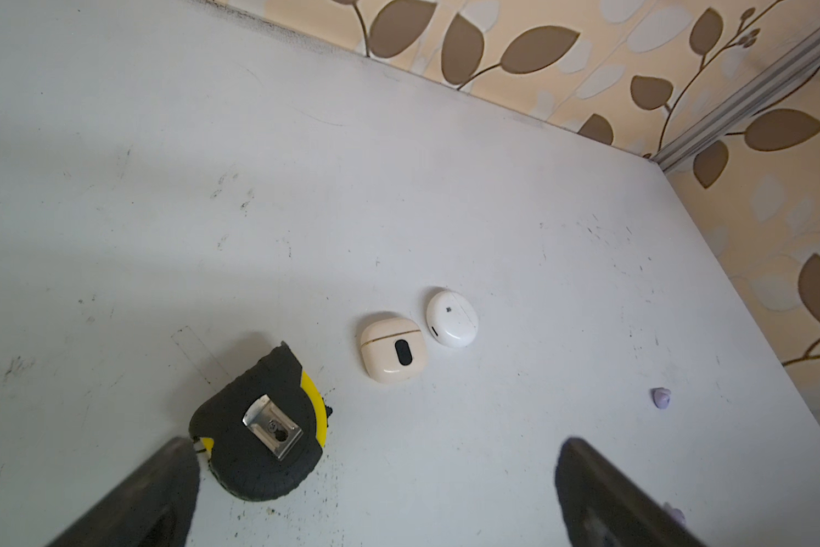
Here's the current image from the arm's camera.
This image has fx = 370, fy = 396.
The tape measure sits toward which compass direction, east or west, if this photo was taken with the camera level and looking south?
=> east
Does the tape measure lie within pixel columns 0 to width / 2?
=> yes
